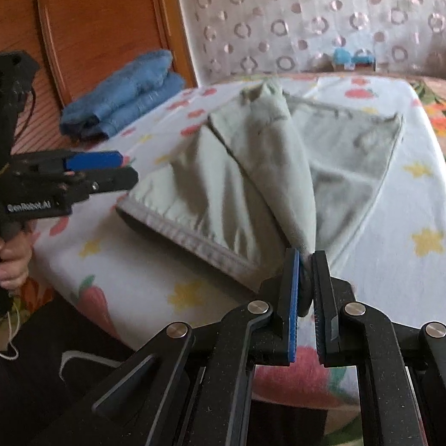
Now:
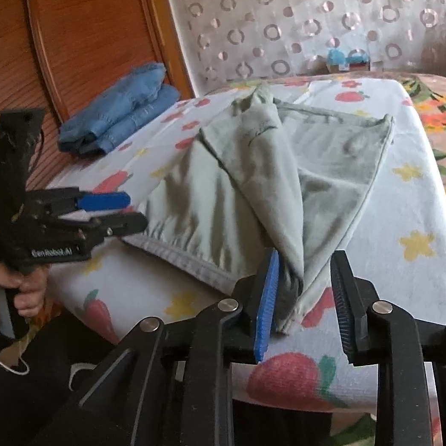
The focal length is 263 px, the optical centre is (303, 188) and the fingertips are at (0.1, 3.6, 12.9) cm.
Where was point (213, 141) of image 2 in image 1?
[222, 128]
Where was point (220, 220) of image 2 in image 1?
[230, 205]
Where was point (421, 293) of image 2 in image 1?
[433, 290]
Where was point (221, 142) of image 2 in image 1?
[230, 130]
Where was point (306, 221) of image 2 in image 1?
[318, 211]
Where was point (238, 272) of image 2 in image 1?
[254, 259]
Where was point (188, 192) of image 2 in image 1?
[196, 177]
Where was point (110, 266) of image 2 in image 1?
[109, 250]
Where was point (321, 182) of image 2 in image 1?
[333, 175]
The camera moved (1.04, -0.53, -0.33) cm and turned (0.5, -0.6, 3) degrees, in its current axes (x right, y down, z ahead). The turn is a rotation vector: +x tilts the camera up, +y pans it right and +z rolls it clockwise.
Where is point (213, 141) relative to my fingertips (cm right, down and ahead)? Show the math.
Match in image 1: (222, 128)
Lens distortion: small
With the camera's turn undone = (222, 128) rotated by (-0.5, 0.6, -3) degrees = (222, 135)
Parallax in x = 222 − 213 = 9 px, too small to triangulate
Depth ≈ 28.2 cm
Right of the camera ≈ -10.2 cm
Down from the camera ≈ -5.3 cm
Offset = (right, down, depth) − fingertips = (-10.2, -5.3, 28.2) − (0.1, 3.6, 12.9) = (-10.3, -8.9, 15.3) cm
Between the fingers? no
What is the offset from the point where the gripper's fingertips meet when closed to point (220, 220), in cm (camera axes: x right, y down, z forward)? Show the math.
Match in image 1: (230, 205)
Lens distortion: too large to triangulate
Depth ≈ 19.2 cm
Right of the camera ≈ -6.3 cm
Down from the camera ≈ 2.4 cm
Offset = (right, down, depth) − fingertips = (-6.3, 2.4, 19.2) − (0.1, 3.6, 12.9) = (-6.4, -1.2, 6.3) cm
Between the fingers? no
